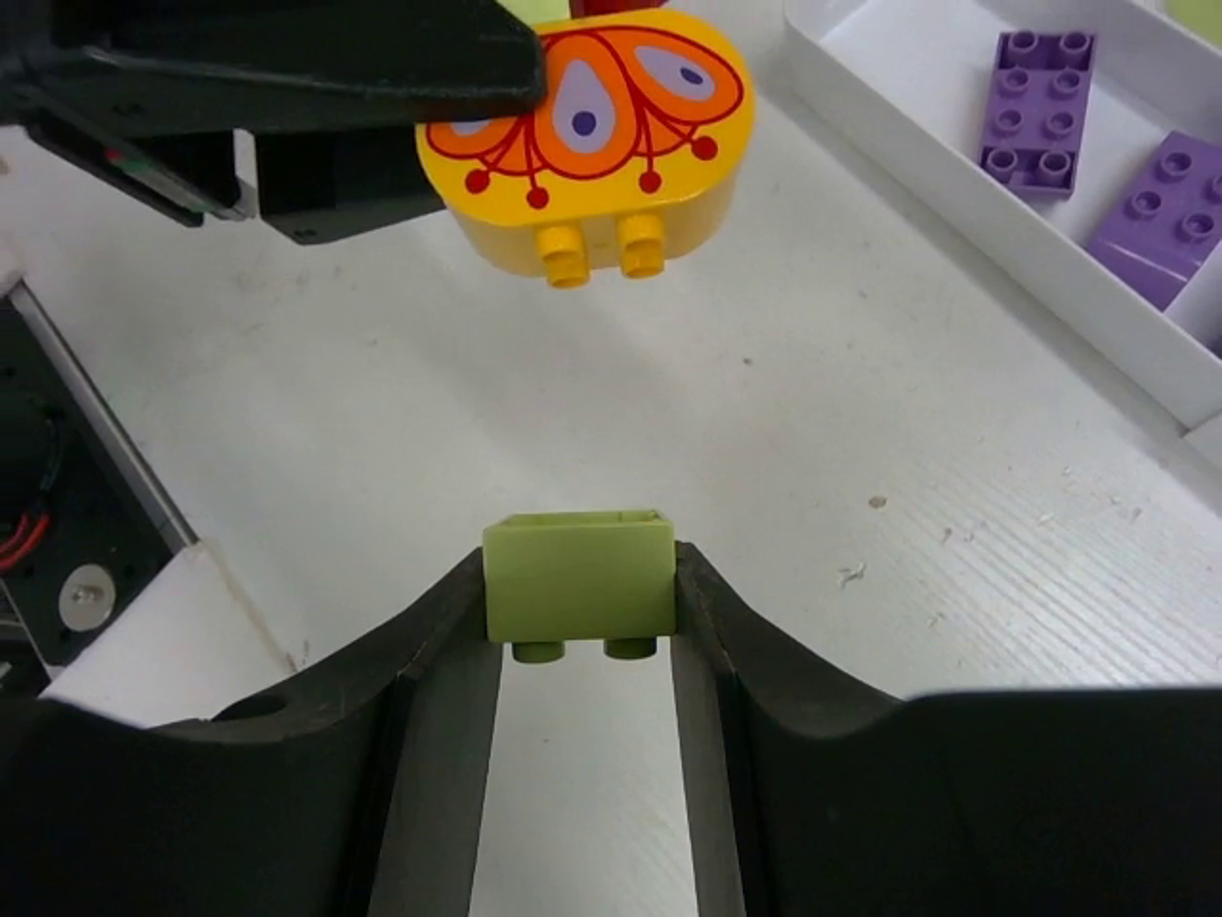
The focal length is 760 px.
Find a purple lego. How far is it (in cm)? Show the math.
Position in the image: (1041, 71)
Edge pixels: (987, 104), (1083, 120)
Size in the image = √((1083 - 987)² + (120 - 104)²) = 97 px
Real size ≈ 3.1 cm
Depth = focal length · real size / size in the image = 760 · 3.1 / 97 = 24.3 cm
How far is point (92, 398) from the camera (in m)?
0.362
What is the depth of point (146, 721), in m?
0.313
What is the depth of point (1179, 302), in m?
0.247
